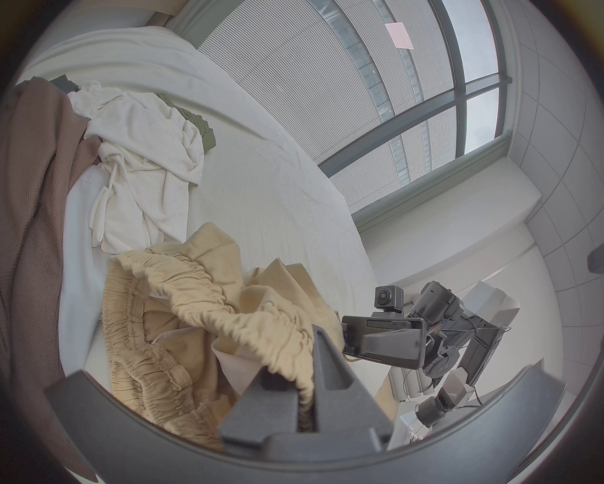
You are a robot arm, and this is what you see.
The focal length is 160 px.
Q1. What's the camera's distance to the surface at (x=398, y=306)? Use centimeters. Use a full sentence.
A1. The distance between the camera and the surface at (x=398, y=306) comes out to 18.1 cm.

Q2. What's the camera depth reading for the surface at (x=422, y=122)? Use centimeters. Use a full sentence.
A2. The z-distance from the camera to the surface at (x=422, y=122) is 104.1 cm.

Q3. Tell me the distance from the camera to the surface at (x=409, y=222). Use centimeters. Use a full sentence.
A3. The distance between the lens and the surface at (x=409, y=222) is 184.3 cm.

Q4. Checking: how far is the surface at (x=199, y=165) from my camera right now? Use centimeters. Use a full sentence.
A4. In camera coordinates, the surface at (x=199, y=165) has a depth of 21.7 cm.

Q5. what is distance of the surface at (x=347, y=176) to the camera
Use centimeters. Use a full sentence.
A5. In camera coordinates, the surface at (x=347, y=176) has a depth of 149.6 cm.

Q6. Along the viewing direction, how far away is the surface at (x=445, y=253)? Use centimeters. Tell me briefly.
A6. The depth of the surface at (x=445, y=253) is 153.4 cm.

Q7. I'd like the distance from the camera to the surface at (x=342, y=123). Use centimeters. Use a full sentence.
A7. The surface at (x=342, y=123) lies at roughly 113.2 cm from the camera.

